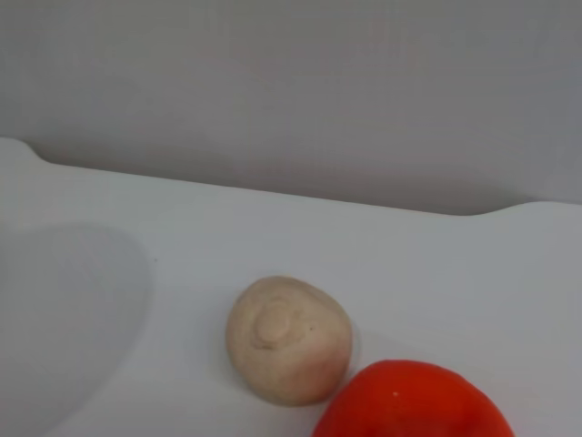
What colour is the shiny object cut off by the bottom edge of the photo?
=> It is bright red.
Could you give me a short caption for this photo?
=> A mushroom-like beige item sits beside a shiny red object on a white surface.
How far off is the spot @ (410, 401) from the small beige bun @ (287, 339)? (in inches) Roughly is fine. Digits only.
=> 2
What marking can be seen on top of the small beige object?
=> A raised round disc shape
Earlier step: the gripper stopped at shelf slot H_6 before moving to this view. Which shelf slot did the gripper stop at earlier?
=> Slot H_6
